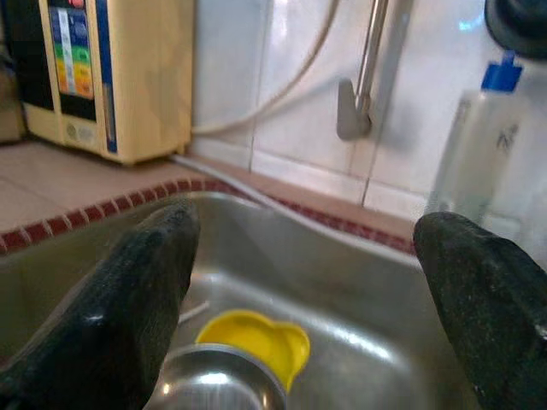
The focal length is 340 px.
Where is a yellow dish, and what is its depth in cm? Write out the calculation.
Pixel: (279, 343)
Edges: (215, 317), (304, 364)
Apparent size = sqrt((304 - 215)**2 + (364 - 317)**2) = 101 px
Real size ~ 10.4 cm
Depth = focal length * real size / apparent size = 340 * 10.4 / 101 = 35.0 cm
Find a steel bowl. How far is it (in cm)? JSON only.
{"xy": [203, 376], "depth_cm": 33.6}
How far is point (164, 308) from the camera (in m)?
0.072
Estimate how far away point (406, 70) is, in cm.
41.1
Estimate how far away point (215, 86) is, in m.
0.543
